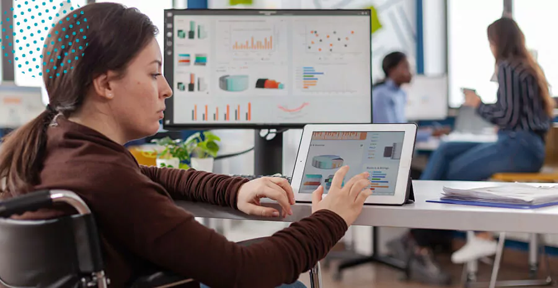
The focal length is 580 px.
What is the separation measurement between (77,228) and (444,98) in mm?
4185

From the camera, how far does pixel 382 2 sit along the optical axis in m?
5.54

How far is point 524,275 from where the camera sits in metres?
3.33

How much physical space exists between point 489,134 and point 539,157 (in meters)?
1.08

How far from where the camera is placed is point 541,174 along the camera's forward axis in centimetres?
303

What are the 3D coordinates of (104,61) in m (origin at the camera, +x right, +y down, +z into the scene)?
(-0.26, -0.12, 0.87)

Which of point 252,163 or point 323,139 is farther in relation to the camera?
point 252,163

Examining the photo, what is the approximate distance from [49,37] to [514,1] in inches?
199

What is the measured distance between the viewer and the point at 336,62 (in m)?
1.72

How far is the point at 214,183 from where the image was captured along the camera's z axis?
1.24 meters

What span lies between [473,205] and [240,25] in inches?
35.6

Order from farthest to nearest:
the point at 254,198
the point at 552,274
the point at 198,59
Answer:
the point at 552,274
the point at 198,59
the point at 254,198

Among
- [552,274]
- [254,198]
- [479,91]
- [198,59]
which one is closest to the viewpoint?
[254,198]

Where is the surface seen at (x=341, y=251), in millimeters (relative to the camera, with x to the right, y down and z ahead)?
(402, 696, 3768)

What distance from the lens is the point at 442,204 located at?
3.83ft

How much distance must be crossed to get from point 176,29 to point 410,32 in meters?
4.34

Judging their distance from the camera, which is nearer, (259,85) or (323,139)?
(323,139)

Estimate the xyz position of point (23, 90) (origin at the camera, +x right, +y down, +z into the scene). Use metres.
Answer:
(-1.25, -0.26, 2.87)

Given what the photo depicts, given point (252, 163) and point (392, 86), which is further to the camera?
point (392, 86)

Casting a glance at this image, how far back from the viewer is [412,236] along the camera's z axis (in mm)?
3680

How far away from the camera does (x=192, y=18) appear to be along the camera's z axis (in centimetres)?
173

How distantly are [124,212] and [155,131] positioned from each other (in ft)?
0.77

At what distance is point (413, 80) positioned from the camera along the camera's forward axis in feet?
15.0
